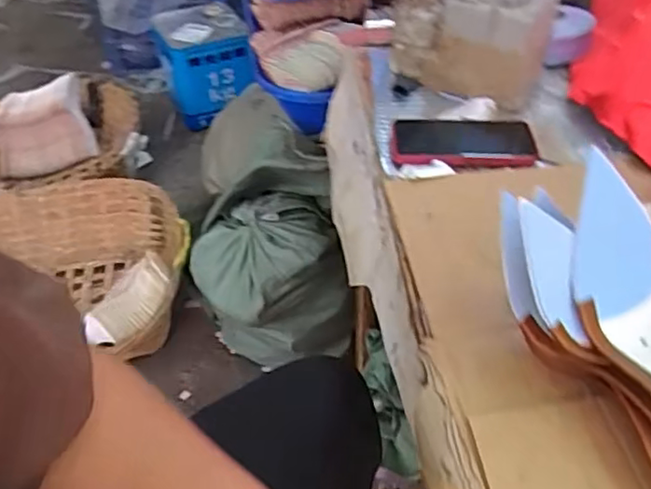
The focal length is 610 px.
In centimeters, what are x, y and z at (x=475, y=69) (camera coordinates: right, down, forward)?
(18.9, -22.0, 76.6)

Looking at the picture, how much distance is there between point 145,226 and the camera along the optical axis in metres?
1.637

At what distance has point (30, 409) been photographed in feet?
0.885

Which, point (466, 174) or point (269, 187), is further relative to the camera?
point (269, 187)

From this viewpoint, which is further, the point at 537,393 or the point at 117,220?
the point at 117,220

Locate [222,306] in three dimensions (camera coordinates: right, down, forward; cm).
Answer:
(-19.5, 12.0, 119.9)

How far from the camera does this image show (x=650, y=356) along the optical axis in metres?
0.385

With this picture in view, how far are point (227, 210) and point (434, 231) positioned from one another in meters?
0.731

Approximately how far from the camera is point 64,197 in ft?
5.345

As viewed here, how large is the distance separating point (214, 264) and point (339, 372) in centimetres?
64.7

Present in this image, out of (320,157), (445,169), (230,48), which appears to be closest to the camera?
(445,169)

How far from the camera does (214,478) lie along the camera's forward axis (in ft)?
0.865

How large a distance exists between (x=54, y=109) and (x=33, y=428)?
1.954 meters

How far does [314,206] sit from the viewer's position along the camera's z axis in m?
1.226

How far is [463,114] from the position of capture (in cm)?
72.7

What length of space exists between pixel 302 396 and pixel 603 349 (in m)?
0.355

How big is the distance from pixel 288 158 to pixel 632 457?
0.841m

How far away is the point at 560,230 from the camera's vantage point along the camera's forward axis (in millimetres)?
400

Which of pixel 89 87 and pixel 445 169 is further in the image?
pixel 89 87

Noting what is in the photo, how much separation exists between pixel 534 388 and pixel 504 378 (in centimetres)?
2.4

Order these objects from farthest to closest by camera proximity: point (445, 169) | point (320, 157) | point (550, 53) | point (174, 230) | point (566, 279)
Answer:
point (174, 230)
point (320, 157)
point (550, 53)
point (445, 169)
point (566, 279)

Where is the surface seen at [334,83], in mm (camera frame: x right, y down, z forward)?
(17, -278, 1078)

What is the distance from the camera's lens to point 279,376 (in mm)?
673
